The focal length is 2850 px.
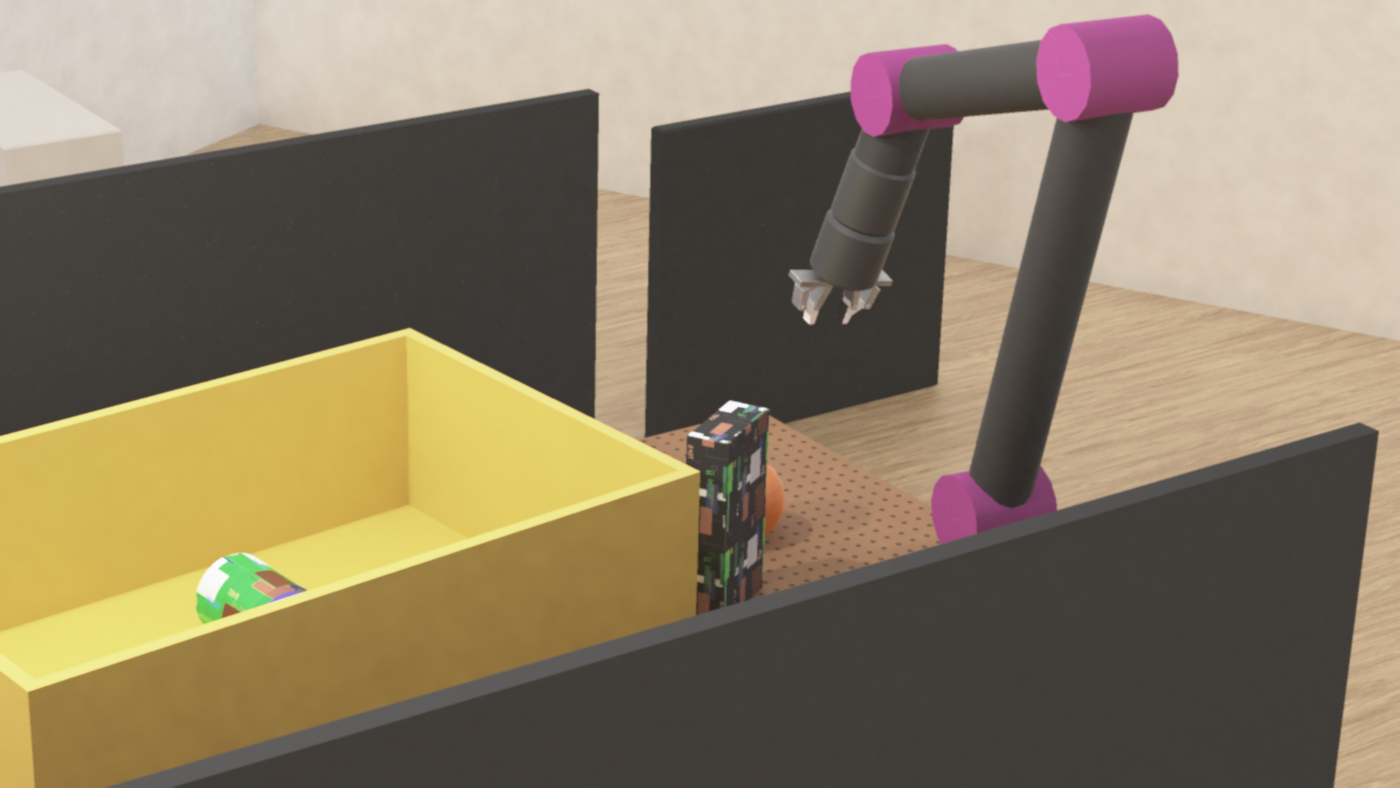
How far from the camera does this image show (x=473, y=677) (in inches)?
86.44

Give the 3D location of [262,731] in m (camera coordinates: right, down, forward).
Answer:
(-0.318, 0.245, 2.072)

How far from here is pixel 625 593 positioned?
2.28 meters

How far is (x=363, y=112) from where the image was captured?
642.3 cm

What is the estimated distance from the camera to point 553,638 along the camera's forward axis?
2240 mm

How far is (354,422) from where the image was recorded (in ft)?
8.35

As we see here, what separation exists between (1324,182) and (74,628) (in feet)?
11.67

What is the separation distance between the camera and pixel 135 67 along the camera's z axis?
6.12m

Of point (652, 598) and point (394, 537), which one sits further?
point (394, 537)

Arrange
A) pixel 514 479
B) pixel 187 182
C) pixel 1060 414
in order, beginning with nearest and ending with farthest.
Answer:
pixel 514 479 → pixel 187 182 → pixel 1060 414

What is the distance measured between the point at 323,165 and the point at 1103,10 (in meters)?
2.97

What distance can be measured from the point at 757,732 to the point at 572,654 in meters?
0.16

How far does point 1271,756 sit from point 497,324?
109.6cm

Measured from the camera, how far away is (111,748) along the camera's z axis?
1986 mm

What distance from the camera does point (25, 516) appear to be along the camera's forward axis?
2.35 m

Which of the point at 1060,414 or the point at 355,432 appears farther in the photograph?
the point at 1060,414

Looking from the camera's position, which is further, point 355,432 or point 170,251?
point 170,251

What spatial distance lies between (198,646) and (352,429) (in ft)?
1.83

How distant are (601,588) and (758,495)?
8.86 inches

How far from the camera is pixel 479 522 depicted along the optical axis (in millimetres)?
2534

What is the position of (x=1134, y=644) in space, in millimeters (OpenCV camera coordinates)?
(319, 184, 2095)

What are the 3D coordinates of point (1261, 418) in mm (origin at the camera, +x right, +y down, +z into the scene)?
(1003, 44, 5091)

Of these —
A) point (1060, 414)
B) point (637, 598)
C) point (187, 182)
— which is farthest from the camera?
point (1060, 414)
